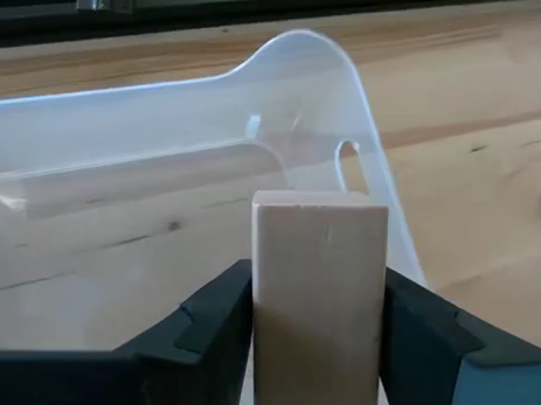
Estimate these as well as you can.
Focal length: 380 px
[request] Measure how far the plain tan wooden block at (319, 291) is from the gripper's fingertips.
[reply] 2.6 centimetres
